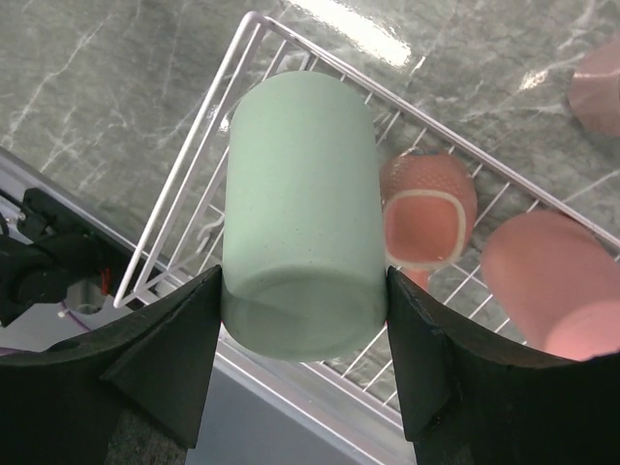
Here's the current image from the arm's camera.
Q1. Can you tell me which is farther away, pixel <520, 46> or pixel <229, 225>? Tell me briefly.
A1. When pixel <520, 46> and pixel <229, 225> are compared by camera distance, the farther is pixel <520, 46>.

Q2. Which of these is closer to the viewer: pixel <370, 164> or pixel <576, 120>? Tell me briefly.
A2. Weighing pixel <370, 164> against pixel <576, 120> for camera distance, the nearer is pixel <370, 164>.

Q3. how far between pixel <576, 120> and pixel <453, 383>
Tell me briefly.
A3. Pixel <576, 120> and pixel <453, 383> are 336mm apart.

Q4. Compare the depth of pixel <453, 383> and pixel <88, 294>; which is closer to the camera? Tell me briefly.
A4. Looking at pixel <453, 383> and pixel <88, 294>, what sits nearer the lens is pixel <453, 383>.

